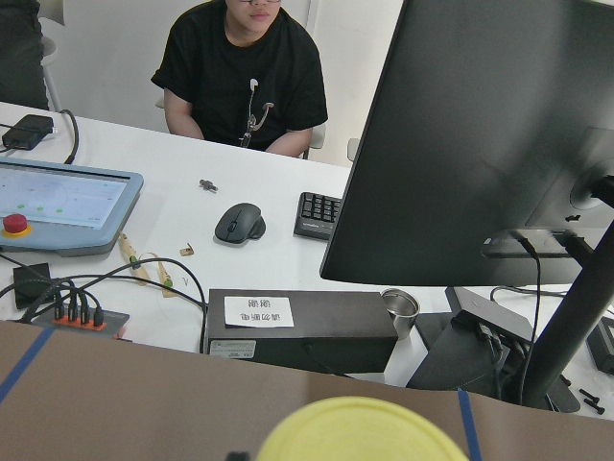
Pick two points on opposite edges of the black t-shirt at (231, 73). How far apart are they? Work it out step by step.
Actual span ≈ 50.0 cm
Edges: (161, 65), (323, 85)
Span in the image = √((323 − 161)² + (85 − 65)²) = 163 px
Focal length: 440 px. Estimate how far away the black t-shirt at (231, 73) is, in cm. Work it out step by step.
Distance = focal length × actual span / span in the image = 440 × 50.0 / 163 = 135.0 cm
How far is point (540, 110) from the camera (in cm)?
39.4
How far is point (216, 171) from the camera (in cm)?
92.7
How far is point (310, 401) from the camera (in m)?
0.399
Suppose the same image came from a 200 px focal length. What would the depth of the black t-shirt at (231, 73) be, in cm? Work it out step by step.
Distance = focal length × actual span / span in the image = 200 × 50.0 / 163 = 61.3 cm
